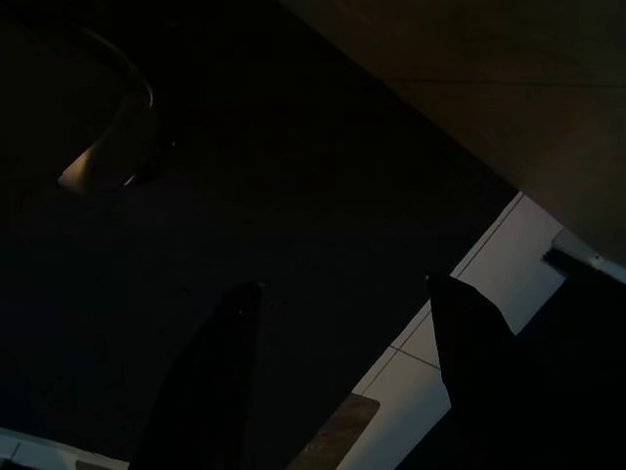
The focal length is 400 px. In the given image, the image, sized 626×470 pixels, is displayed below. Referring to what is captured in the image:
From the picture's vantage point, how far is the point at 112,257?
24.56 inches

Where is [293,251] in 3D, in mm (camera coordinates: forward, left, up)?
(640, 32, -38)

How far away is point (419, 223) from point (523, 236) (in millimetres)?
236

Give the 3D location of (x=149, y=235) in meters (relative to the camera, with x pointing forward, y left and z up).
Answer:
(0.606, 0.253, -0.013)

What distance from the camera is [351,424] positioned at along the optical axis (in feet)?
3.129

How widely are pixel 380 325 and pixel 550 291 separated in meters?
0.407

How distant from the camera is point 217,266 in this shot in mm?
630

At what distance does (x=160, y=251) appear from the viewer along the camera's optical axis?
608 millimetres

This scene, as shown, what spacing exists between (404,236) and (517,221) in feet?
0.789

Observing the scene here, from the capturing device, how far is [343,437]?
0.968 meters

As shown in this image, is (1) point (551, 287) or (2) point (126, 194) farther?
(1) point (551, 287)

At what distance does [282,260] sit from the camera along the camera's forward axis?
0.639 meters

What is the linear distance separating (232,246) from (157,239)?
113 mm

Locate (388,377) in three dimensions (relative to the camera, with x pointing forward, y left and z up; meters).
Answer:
(0.895, -0.170, -0.341)

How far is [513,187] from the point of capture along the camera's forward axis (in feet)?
2.238

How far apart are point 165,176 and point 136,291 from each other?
7.92 inches

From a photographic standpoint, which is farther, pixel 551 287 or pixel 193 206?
pixel 551 287

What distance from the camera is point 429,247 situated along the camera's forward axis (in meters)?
0.692

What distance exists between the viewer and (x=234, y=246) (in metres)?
0.622

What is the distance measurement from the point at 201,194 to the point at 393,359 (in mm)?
569
